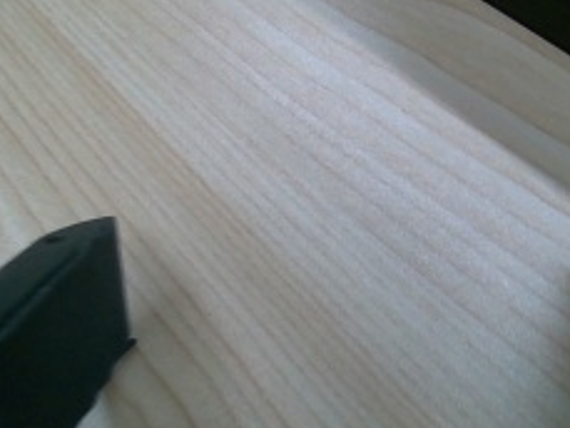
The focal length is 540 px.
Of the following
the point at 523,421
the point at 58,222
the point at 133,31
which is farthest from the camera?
the point at 133,31

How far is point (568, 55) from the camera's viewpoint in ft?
0.394

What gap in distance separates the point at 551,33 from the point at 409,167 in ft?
0.162

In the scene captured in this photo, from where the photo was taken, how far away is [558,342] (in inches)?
3.68

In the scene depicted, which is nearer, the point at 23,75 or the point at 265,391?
the point at 265,391

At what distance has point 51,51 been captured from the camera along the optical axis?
131 mm

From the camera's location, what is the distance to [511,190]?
0.107 meters

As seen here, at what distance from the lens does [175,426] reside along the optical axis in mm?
93

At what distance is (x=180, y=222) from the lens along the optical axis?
0.358ft

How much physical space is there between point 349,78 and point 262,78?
0.020m

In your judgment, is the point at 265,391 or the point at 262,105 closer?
the point at 265,391

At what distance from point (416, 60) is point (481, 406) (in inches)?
2.97

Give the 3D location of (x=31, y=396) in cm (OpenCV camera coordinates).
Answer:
(-2.8, 2.1, 6.4)

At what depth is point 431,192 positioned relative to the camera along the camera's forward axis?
108mm

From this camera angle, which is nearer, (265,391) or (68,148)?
(265,391)

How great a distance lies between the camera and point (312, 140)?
11.5cm

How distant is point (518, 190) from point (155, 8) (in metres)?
0.096

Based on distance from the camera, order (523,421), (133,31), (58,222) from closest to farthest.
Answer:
(523,421) < (58,222) < (133,31)

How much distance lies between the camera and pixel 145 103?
123 millimetres

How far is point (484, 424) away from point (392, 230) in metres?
0.038

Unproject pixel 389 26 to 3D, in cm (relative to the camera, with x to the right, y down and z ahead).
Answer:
(2.5, -4.5, 12.8)

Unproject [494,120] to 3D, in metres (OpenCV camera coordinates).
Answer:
(0.045, -0.020, 0.114)

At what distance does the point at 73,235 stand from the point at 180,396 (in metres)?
0.034
